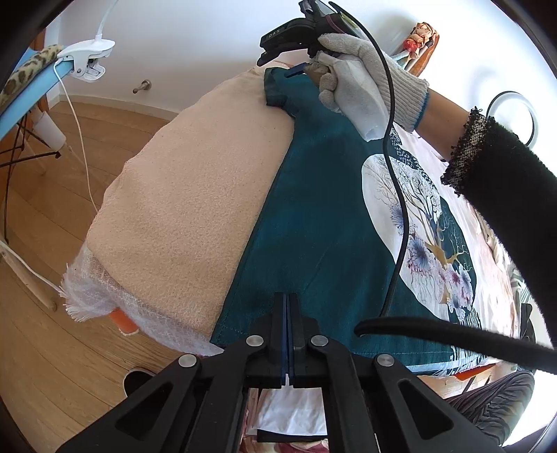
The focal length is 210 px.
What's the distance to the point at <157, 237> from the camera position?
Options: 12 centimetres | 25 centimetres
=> 12 centimetres
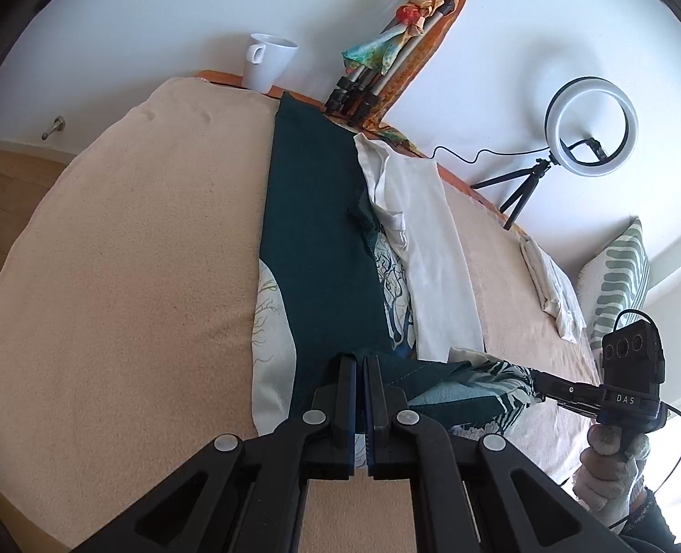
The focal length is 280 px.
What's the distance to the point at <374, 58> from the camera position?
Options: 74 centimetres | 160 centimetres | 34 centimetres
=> 34 centimetres
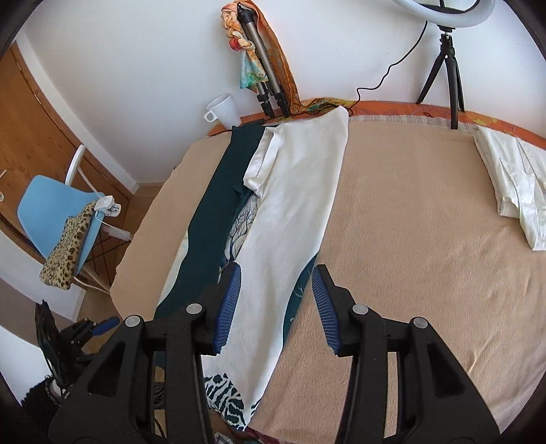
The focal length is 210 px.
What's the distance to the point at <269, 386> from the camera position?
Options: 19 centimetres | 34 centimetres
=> 19 centimetres
